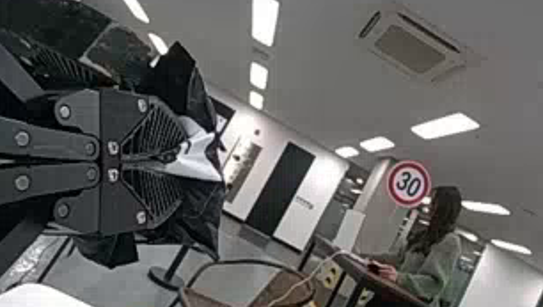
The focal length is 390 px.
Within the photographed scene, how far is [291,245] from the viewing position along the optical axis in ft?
19.636

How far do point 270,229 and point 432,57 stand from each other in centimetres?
383.3

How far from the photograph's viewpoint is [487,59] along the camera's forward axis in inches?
108.15

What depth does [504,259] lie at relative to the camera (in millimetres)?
6258

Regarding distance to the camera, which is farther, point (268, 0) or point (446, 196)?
point (268, 0)

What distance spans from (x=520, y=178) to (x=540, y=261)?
120.06 inches

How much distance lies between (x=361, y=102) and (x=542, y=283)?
4.757 meters

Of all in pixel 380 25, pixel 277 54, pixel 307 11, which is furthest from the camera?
pixel 277 54

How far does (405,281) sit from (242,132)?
196.57 inches

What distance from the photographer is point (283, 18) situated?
3873 millimetres

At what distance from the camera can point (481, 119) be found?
3.526 metres

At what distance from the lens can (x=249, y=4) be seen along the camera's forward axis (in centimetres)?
397.2

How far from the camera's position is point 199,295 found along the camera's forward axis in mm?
2005

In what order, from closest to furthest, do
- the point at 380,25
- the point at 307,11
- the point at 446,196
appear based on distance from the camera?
the point at 446,196 < the point at 380,25 < the point at 307,11

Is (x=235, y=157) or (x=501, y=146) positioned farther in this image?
(x=235, y=157)

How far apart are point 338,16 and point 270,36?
117.6 cm

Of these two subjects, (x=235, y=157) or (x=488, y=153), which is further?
(x=235, y=157)

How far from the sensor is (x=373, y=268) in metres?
1.949

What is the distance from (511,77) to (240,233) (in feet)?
14.572

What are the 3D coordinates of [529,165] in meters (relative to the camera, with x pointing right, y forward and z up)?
(2.729, 3.808, -0.130)

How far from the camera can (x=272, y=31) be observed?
420.3 cm

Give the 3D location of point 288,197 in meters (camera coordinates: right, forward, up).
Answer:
(0.287, 6.253, -0.720)

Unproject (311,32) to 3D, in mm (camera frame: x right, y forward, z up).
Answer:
(405, 3834, 1205)
